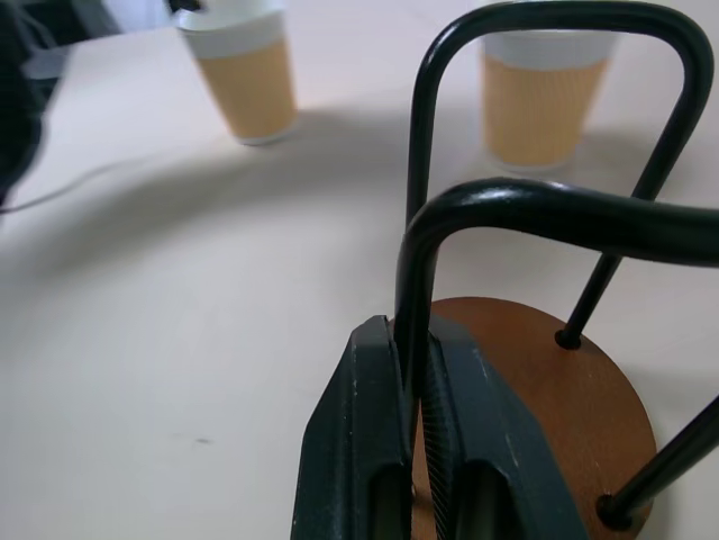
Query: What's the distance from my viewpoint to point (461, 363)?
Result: 0.072m.
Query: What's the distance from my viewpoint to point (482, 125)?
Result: 0.284m.
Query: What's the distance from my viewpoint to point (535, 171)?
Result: 0.283m.
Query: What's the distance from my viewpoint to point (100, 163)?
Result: 0.352m.
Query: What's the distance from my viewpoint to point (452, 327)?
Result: 0.081m.
